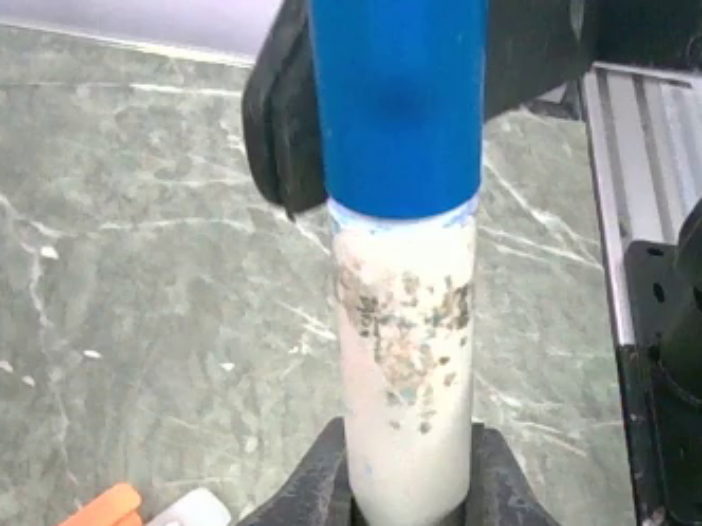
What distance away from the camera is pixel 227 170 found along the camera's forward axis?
579 millimetres

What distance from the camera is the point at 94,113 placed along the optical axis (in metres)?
0.603

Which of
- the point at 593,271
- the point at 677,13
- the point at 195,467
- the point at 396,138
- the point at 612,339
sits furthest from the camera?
the point at 593,271

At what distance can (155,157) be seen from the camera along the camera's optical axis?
580 millimetres

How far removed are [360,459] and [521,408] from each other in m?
0.385

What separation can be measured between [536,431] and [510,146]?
233mm

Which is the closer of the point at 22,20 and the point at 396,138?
the point at 396,138

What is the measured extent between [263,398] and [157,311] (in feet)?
0.257

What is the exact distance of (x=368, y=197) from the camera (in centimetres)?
8.2

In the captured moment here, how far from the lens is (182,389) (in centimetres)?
46.4

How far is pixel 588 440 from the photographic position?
463 millimetres

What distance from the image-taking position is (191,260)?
525 millimetres

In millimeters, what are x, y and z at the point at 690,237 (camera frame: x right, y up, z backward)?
(159, 12, -412)

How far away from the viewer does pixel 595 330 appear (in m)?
0.517

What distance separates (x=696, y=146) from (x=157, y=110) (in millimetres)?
375

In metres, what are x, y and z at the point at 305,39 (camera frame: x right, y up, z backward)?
(-0.004, 0.021, -0.090)

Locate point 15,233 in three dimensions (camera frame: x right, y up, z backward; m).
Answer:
(-0.180, 0.015, -0.525)

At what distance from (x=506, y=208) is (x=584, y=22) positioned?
0.448 metres

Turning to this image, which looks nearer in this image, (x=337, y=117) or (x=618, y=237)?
(x=337, y=117)

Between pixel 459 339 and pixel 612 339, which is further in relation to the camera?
pixel 612 339

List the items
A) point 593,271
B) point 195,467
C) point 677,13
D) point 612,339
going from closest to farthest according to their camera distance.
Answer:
1. point 677,13
2. point 195,467
3. point 612,339
4. point 593,271

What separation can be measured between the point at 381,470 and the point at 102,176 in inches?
19.29

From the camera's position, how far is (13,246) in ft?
1.705
